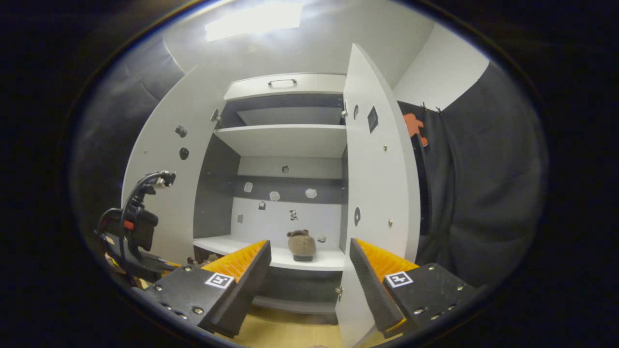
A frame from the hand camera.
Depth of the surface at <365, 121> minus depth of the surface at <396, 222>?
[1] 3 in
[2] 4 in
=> [2] 4 in
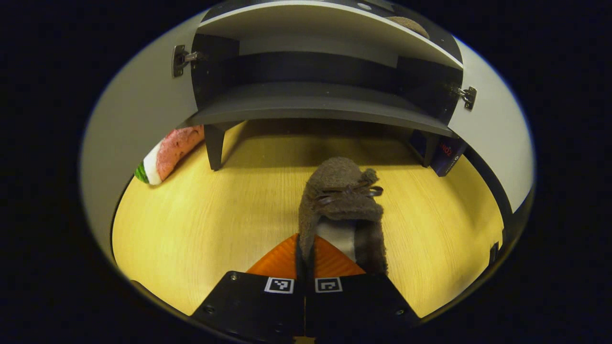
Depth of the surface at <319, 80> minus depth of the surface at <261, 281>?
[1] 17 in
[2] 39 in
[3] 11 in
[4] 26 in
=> [3] 11 in
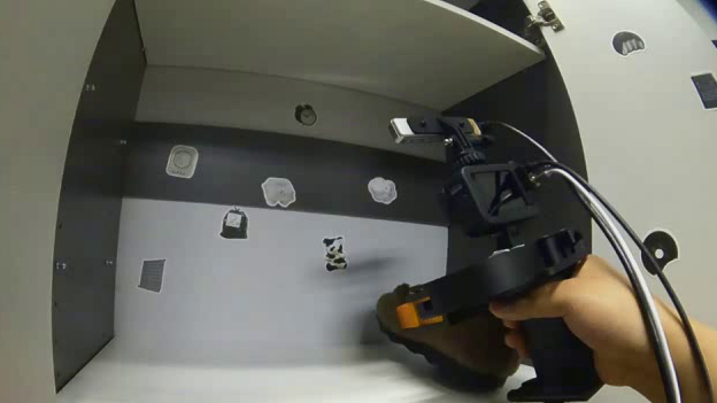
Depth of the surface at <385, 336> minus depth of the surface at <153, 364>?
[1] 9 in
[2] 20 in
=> [1] 9 in
